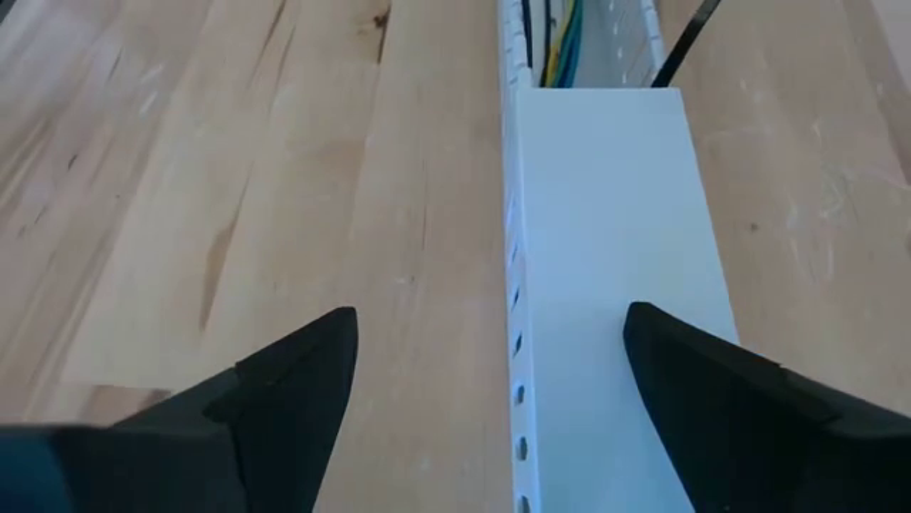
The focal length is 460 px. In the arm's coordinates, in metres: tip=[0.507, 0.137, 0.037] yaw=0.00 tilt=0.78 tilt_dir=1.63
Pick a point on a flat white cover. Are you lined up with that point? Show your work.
Flat white cover: at (612, 285)
Going straight down, the gripper lands at: (496, 371)
Offset right in the image ≈ 0.026 m
Offset up in the image ≈ 0.011 m
Image right, in the arm's axes = (cos(yaw), sin(yaw)) = (cos(0.00), sin(0.00)) = (1.000, 0.000)
Image up, in the arm's axes = (-sin(yaw), cos(yaw)) = (0.000, 1.000)
Move = offset right × image right + offset up × image up = 0.026 × (1.000, 0.000) + 0.011 × (0.000, 1.000) = (0.026, 0.011) m
Target = tip + move = (0.507, 0.137) + (0.026, 0.011) = (0.533, 0.148) m
Length of the move = √(0.026² + 0.011²) = 0.028 m
Lined up (within 0.02 m)? 0.028 ≥ 0.02, so no
